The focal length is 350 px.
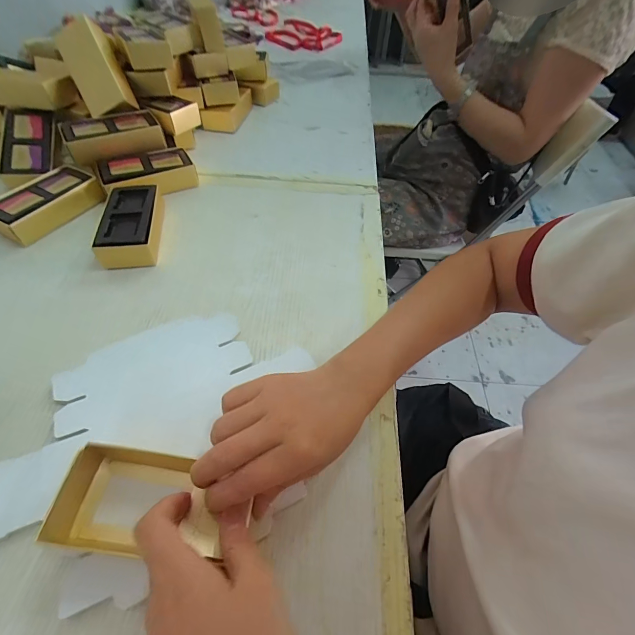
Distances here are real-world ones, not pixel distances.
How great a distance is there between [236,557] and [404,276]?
4.346 feet

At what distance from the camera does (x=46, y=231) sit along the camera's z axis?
0.404 m

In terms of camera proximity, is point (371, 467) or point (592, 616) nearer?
point (592, 616)

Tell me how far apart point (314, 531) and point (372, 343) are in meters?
0.139

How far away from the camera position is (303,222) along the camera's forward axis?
0.442 metres

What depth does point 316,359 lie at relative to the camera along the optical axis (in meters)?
0.309

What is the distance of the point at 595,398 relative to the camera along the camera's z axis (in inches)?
7.90

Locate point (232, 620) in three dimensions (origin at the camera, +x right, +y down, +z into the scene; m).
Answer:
(-0.037, 0.134, 0.153)

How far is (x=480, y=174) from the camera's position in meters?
0.776

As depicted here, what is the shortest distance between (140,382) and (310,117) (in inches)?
21.43

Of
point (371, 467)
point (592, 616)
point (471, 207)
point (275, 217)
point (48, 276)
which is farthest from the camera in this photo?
point (471, 207)

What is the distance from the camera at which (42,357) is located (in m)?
0.307

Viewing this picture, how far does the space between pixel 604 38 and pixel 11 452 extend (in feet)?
2.984

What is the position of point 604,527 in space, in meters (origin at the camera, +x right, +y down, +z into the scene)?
(0.142, 0.104, 0.172)

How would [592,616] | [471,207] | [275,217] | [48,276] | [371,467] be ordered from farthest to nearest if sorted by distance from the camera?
[471,207] > [275,217] > [48,276] > [371,467] > [592,616]

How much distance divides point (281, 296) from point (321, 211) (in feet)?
0.508

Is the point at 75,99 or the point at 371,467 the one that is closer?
the point at 371,467

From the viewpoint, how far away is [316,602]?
0.218 meters

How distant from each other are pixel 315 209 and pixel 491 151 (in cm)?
49.7

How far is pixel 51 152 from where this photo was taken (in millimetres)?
451

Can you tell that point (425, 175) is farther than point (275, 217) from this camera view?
Yes

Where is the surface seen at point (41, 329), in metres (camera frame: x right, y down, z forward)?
(-0.259, 0.011, 0.326)

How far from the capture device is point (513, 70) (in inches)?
25.89
